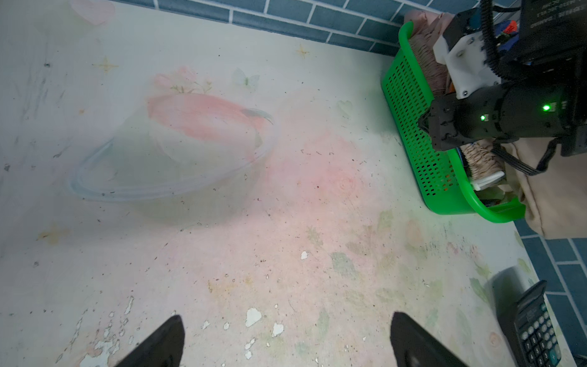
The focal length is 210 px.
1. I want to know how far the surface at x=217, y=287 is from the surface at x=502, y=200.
They're about 47.2 cm apart.
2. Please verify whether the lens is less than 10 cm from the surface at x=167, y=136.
No
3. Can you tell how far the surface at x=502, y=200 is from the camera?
It's about 36.9 cm away.
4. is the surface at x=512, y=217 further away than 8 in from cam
Yes
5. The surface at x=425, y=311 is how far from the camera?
The depth is 34.2 cm.
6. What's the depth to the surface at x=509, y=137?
It's 22.9 cm away.
